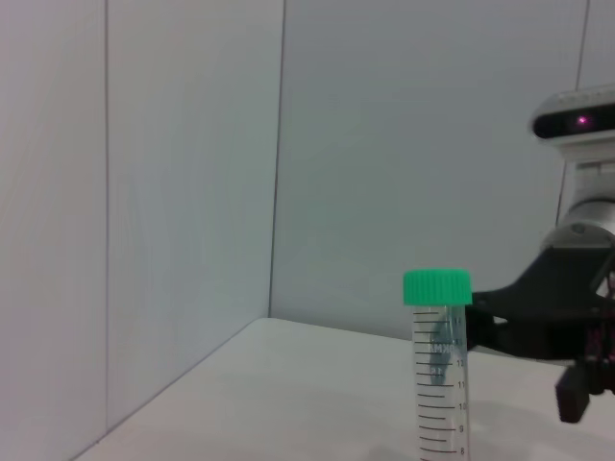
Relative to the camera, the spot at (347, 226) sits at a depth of 837 millimetres.
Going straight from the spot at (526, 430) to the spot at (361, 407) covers 168 millimetres.
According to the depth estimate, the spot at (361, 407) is 623 millimetres from the camera.
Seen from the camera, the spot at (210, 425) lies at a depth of 563 millimetres.
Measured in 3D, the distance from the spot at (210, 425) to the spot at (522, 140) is 513 millimetres.
